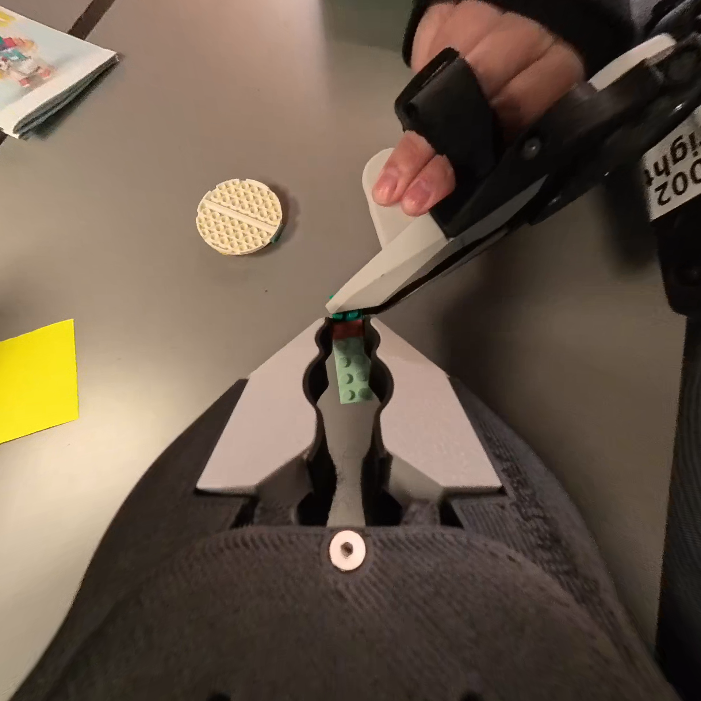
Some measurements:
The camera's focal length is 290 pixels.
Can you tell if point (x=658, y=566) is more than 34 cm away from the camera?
No

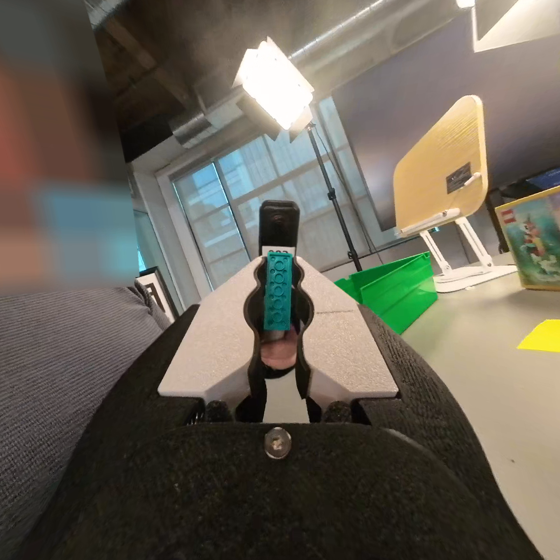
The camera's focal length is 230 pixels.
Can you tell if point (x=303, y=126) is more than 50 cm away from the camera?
Yes

